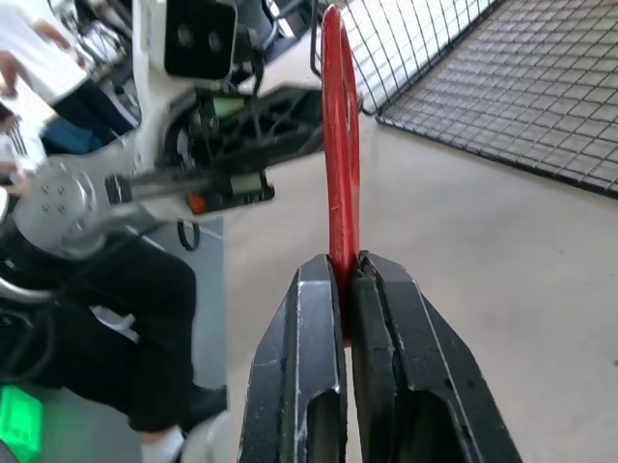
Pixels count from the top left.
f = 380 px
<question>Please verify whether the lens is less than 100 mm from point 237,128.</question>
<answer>No</answer>
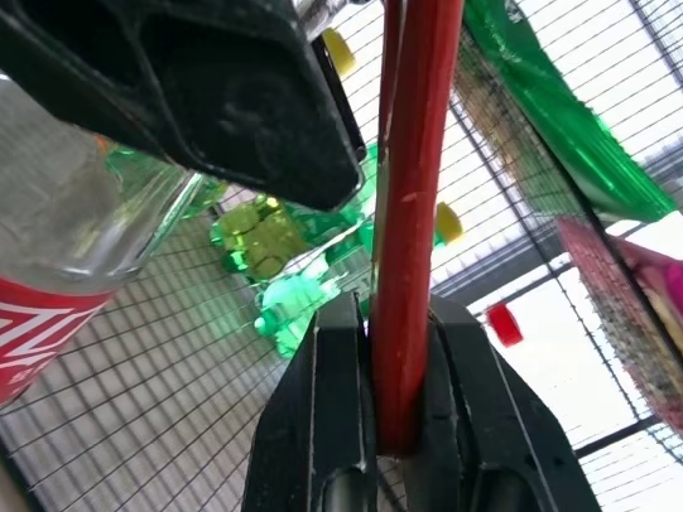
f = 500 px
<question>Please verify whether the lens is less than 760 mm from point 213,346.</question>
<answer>Yes</answer>
